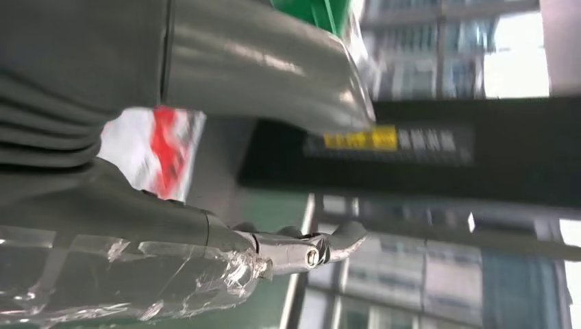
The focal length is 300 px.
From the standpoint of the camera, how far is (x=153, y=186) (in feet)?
1.012

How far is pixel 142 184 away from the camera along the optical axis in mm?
296

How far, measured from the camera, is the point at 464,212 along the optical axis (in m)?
0.335

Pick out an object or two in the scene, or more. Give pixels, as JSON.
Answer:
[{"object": "parcel", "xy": [154, 147]}]

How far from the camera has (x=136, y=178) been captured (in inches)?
11.42

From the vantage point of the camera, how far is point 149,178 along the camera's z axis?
30.3 centimetres
